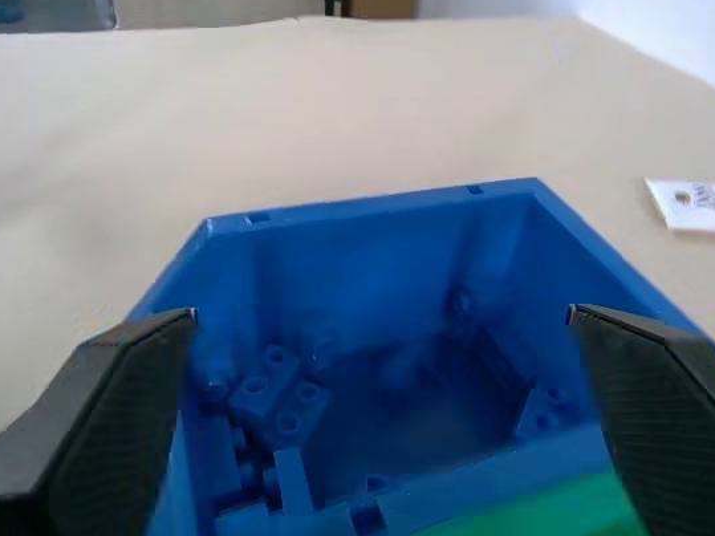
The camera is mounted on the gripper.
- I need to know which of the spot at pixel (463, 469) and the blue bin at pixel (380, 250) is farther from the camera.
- The blue bin at pixel (380, 250)
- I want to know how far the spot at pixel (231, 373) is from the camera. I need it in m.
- 0.198 m
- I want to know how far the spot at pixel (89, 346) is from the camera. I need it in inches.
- 2.9 in
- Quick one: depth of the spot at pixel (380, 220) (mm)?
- 196 mm
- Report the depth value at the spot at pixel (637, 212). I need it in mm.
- 349 mm
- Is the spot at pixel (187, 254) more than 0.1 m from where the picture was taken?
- Yes
